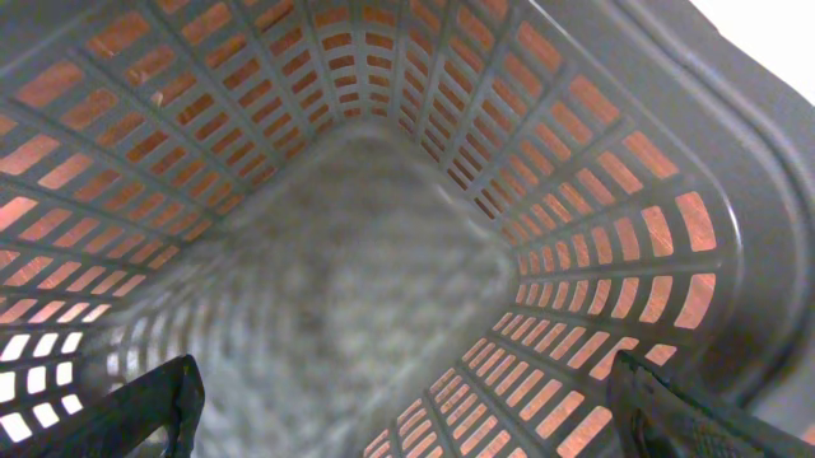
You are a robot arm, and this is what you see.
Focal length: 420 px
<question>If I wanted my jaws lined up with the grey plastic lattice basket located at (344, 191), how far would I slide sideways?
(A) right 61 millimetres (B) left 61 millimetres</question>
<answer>B</answer>
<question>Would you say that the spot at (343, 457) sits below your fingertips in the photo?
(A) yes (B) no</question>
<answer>A</answer>
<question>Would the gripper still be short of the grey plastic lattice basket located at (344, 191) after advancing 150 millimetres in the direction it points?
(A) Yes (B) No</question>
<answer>A</answer>
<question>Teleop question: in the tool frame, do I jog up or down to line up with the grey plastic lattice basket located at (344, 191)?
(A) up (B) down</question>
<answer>B</answer>
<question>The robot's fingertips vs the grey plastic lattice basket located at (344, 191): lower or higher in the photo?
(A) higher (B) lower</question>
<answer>B</answer>
